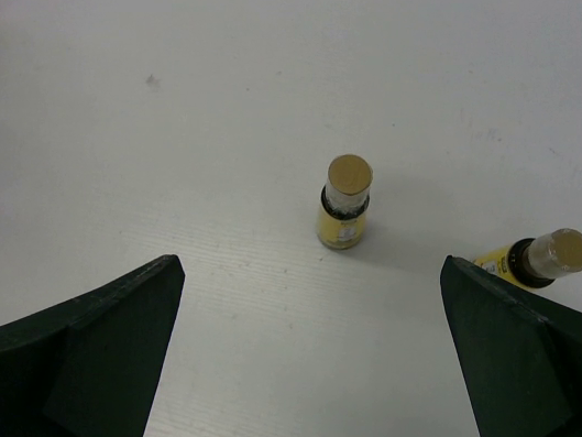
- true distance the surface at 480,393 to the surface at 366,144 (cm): 35.5
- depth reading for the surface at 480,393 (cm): 11.3
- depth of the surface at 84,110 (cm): 47.5
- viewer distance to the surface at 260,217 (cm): 43.1
